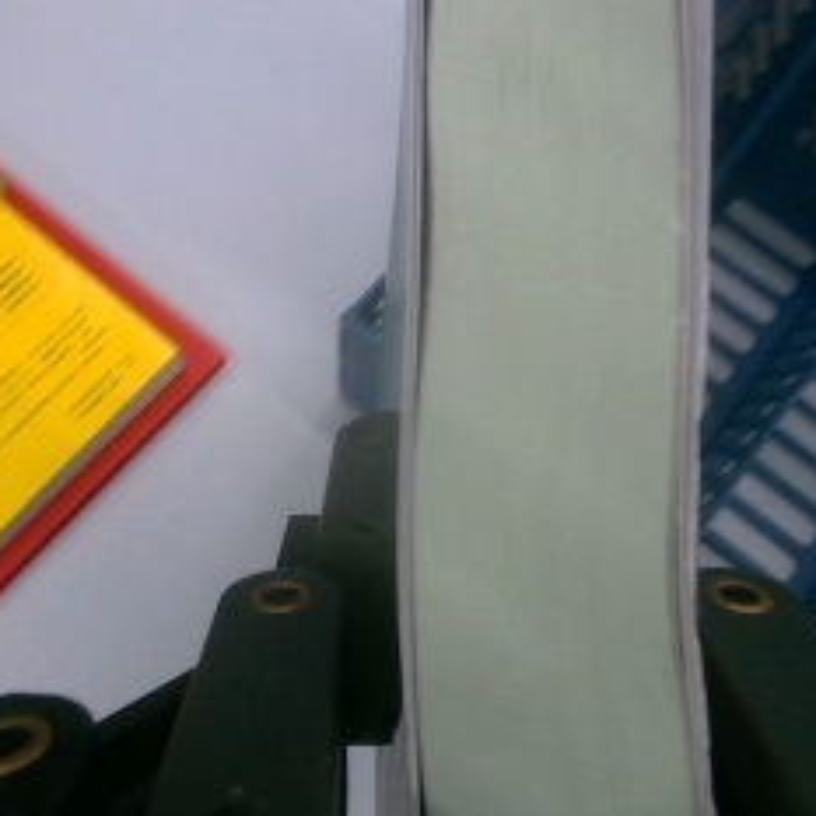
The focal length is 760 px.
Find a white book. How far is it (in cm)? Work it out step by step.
Location: (551, 243)
Opposite edges: (408, 420), (695, 420)
Apparent size = 695 - 408 = 287 px
Actual size: about 2.3 cm
Distance = focal length * actual size / apparent size = 760 * 2.3 / 287 = 6.1 cm
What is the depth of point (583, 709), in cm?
6.1
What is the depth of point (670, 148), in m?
0.063
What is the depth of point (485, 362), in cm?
6.3
